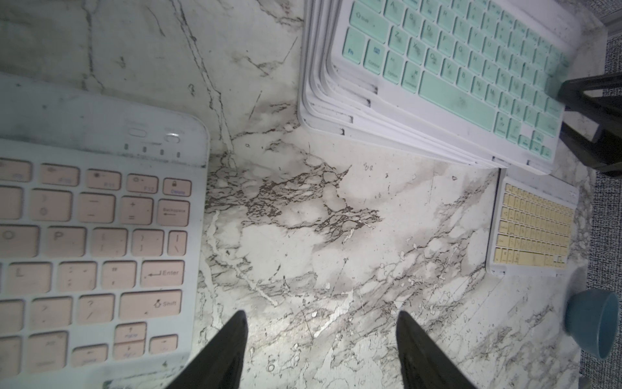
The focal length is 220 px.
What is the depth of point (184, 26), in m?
0.12
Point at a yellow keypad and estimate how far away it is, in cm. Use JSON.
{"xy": [532, 229], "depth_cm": 32.8}
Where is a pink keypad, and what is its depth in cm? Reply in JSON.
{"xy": [85, 235], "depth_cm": 11.1}
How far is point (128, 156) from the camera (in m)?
0.12
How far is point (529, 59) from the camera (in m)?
0.20
